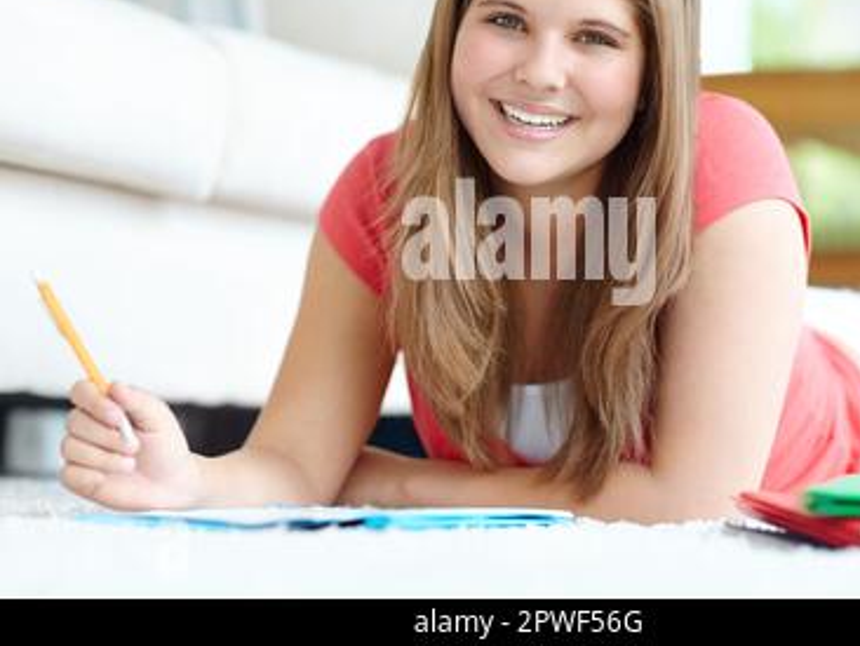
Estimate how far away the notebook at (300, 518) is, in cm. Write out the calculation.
Edges: (86, 518), (575, 518)
True size ≈ 30.3 cm
Size in the image = 575 − 86 = 489 px
Focal length ≈ 2840 px
Depth = focal length × true size ÷ size in the image = 2840 × 30.3 ÷ 489 = 176.0 cm
